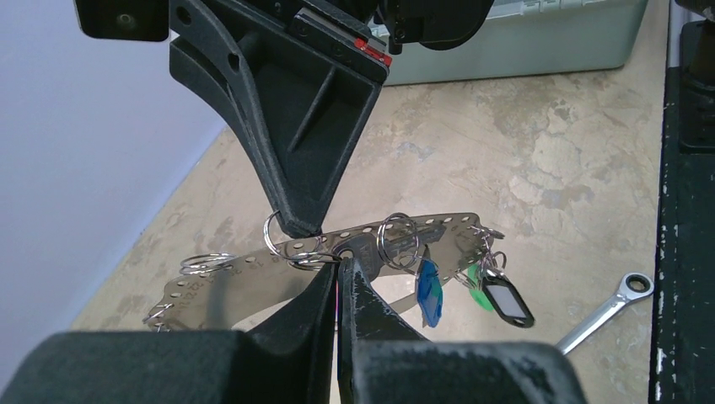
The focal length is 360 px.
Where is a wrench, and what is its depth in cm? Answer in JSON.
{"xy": [637, 286], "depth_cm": 29.8}
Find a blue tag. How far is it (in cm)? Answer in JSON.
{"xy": [427, 281], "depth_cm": 18.4}
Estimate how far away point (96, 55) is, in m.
0.569
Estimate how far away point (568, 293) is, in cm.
31.5
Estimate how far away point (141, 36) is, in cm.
19.7
